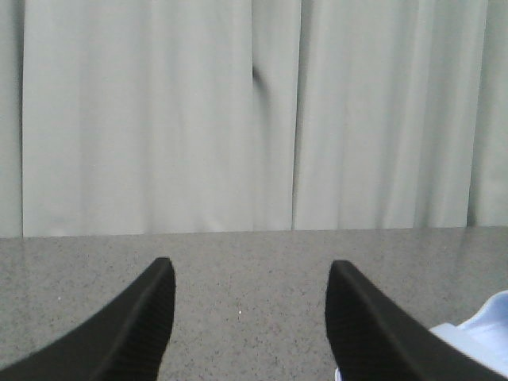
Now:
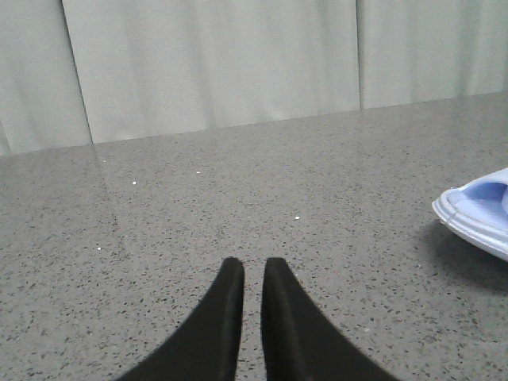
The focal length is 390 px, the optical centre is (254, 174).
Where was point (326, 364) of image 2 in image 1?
on the gripper
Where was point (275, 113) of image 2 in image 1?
[213, 225]
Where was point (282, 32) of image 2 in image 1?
[228, 155]
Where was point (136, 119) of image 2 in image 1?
[74, 217]
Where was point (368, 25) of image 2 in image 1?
[303, 160]
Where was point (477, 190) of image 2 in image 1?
hidden
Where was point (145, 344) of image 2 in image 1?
out of view
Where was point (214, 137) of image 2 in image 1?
[150, 246]
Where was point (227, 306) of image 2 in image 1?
on the gripper
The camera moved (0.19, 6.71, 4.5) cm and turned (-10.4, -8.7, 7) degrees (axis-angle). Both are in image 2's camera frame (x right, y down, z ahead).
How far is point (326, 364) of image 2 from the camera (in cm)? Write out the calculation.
Match in image 1: it moves with the camera, so can't triangulate
Estimated depth: about 6.6 cm
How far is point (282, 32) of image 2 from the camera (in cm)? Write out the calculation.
Match in image 1: (228, 155)
Lens distortion: small
Without the rotation = (228, 155) rotated by (10.4, 8.7, -7) degrees = (281, 82)
Parallax in y = 82 - 32 = 50 px
Pixels from centre = 82 - 174 = -92 px
Depth = (focal length * move down - pixels from centre * move ahead) / parallax = (390 * 6.71 - (-92) * 4.5) / 50 = (2616.9 - (-414)) / 50 = 3030.9 / 50 = 60.6 cm
